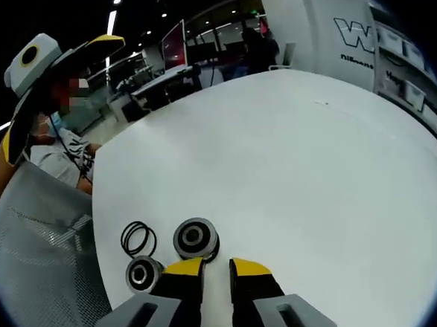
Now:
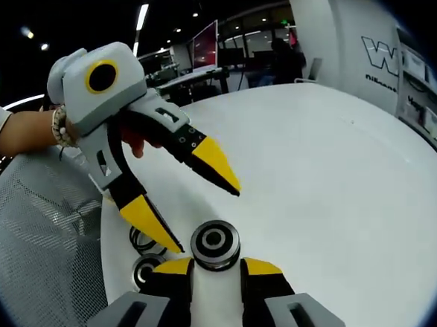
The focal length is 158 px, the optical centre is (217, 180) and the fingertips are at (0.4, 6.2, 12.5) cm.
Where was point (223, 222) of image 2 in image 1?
[200, 219]
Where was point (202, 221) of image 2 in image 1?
[183, 220]
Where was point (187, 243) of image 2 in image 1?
[171, 241]
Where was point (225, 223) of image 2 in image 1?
[203, 220]
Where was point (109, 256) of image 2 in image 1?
[106, 264]
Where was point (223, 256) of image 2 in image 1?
[202, 251]
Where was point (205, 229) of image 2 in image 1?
[185, 227]
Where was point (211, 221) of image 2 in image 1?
[190, 219]
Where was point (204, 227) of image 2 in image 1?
[184, 225]
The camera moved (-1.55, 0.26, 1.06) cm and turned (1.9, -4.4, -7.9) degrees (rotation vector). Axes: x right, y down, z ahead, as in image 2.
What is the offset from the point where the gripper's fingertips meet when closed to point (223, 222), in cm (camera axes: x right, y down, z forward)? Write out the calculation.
Same point in image 1: (200, 219)
Lens distortion: too large to triangulate
Estimated depth ≈ 13.4 cm
Right of the camera ≈ 0.6 cm
Down from the camera ≈ 3.7 cm
From the fingertips = (right, down, depth) - fingertips = (0.6, 3.7, 13.4) - (0.4, 6.2, 12.5) = (0.2, -2.5, 0.9) cm
If I closed now, would that point be between the fingertips? no
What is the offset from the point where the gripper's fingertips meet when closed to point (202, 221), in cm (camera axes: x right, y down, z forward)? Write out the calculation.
Same point in image 1: (183, 220)
Lens distortion: too large to triangulate
Estimated depth ≈ 16.0 cm
Right of the camera = (x - centre x) × depth / focal length = (202 - 217) × 16.0 / 158 = -1.5 cm
Down from the camera = (y - centre y) × depth / focal length = (221 - 180) × 16.0 / 158 = 4.2 cm
From the fingertips = (right, down, depth) - fingertips = (-1.5, 4.2, 16.0) - (0.4, 6.2, 12.5) = (-1.9, -2.0, 3.5) cm
If I closed now, would that point be between the fingertips? no
